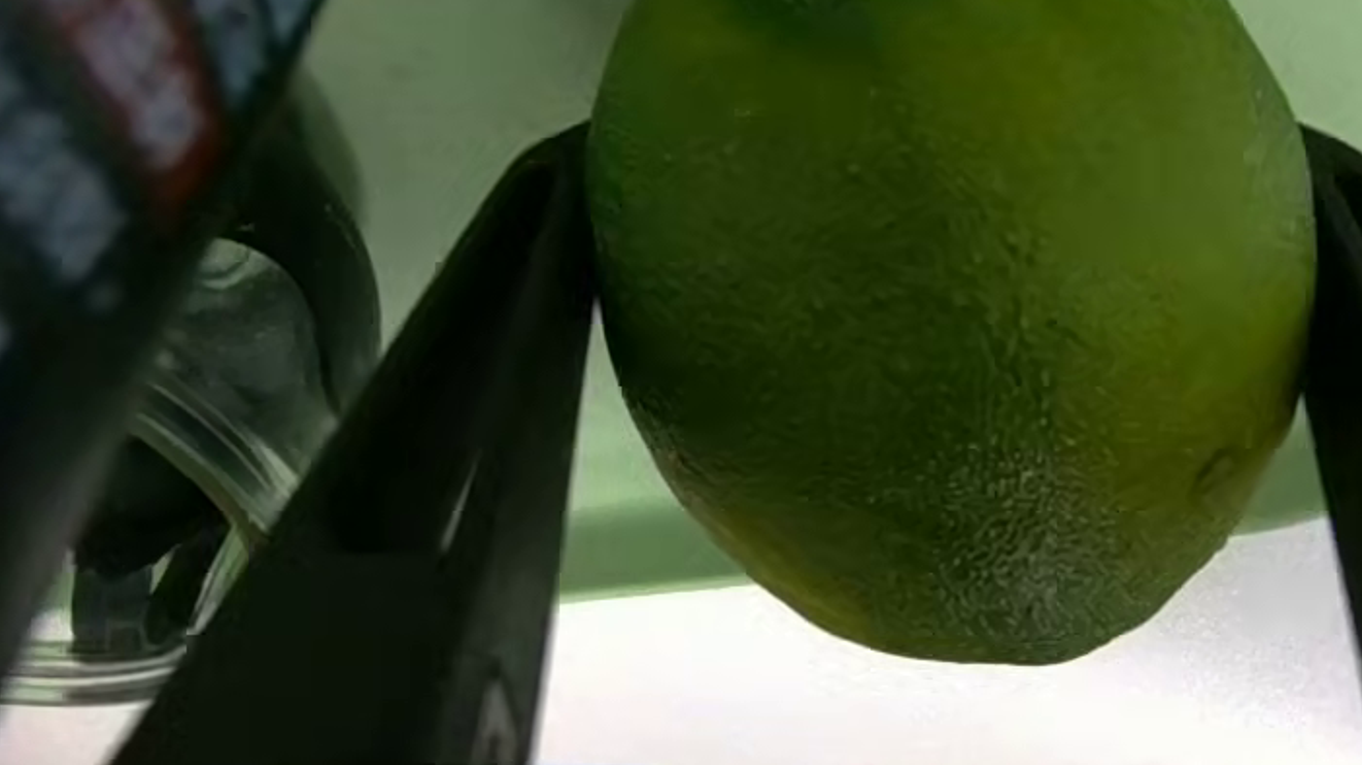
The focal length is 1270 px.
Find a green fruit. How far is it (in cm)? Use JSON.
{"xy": [951, 173], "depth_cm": 8.9}
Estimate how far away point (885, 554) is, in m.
0.097
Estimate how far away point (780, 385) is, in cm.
9.5
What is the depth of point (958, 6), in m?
0.092
